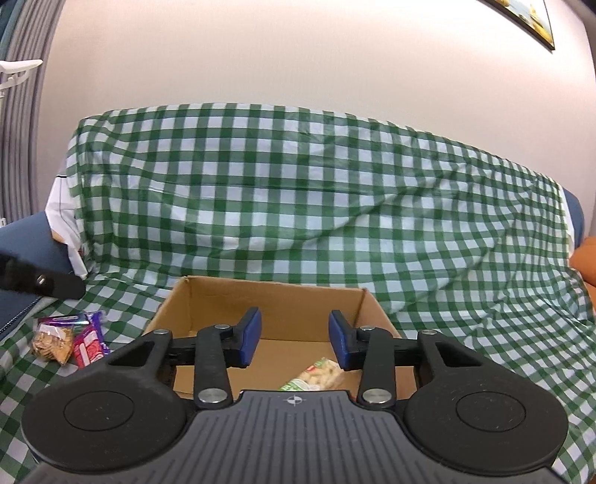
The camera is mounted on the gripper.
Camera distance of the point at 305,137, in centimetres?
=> 62.8
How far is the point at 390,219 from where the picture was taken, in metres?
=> 0.655
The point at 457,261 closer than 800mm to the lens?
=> Yes
